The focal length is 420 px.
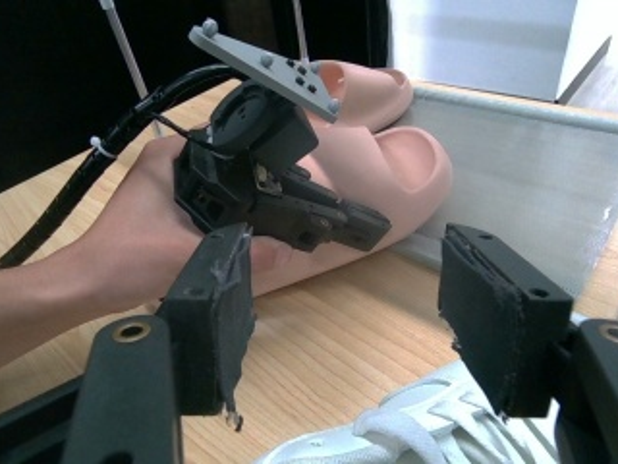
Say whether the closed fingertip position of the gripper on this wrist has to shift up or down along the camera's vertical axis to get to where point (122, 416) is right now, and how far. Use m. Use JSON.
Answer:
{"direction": "down", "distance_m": 0.018}

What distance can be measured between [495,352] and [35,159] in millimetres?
1385

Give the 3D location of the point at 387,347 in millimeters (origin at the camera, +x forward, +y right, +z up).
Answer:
(266, 50, -73)

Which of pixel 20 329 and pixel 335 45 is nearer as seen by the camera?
pixel 20 329

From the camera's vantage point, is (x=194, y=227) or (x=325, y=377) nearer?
(x=194, y=227)

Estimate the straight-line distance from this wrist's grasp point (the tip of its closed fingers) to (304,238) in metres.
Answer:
0.119

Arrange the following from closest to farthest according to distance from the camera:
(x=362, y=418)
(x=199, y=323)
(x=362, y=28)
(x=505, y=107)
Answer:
(x=199, y=323) < (x=362, y=418) < (x=505, y=107) < (x=362, y=28)

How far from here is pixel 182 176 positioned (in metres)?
0.205

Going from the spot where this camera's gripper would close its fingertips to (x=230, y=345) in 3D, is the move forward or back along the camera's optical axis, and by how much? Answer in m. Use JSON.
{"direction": "back", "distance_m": 0.030}

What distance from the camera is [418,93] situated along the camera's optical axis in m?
0.520

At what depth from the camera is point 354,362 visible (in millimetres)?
262

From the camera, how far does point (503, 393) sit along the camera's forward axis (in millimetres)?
76

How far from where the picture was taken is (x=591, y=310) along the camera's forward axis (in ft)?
0.868

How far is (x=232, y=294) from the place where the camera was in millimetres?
83

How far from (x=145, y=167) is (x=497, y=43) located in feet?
5.739

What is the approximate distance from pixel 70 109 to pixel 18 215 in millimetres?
884

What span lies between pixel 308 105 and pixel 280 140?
2.2cm

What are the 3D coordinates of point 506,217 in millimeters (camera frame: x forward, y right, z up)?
(337, 159, 12)

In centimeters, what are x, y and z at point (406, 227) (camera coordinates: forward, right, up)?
(31.4, 7.3, 0.4)

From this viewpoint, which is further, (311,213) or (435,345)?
(435,345)

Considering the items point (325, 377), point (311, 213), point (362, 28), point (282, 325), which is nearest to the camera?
point (311, 213)

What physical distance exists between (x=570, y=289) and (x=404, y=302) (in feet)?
0.357

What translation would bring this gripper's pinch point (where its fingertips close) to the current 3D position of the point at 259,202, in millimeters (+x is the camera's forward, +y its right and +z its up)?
(93, -33, 21)

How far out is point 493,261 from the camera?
0.082m

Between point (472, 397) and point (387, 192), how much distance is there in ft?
0.539

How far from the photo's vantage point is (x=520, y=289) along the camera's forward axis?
72 mm

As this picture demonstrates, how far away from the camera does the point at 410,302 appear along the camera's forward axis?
0.290 m
